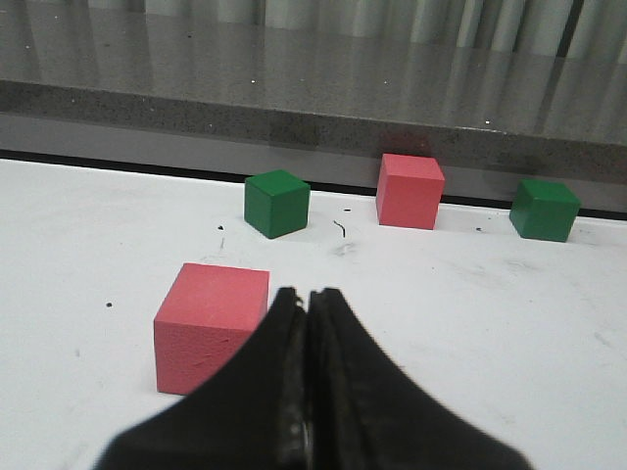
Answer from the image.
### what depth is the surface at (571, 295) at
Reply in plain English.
From the look of it, the surface at (571, 295) is 43.8cm from the camera.

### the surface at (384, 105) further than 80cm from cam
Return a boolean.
false

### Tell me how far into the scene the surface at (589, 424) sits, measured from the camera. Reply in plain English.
The surface at (589, 424) is at a depth of 31.2cm.

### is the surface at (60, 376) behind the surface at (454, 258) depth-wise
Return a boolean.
false

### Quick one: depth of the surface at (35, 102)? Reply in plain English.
The distance from the camera to the surface at (35, 102) is 55.7cm.

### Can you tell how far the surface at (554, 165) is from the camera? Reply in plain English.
The surface at (554, 165) is at a depth of 55.6cm.

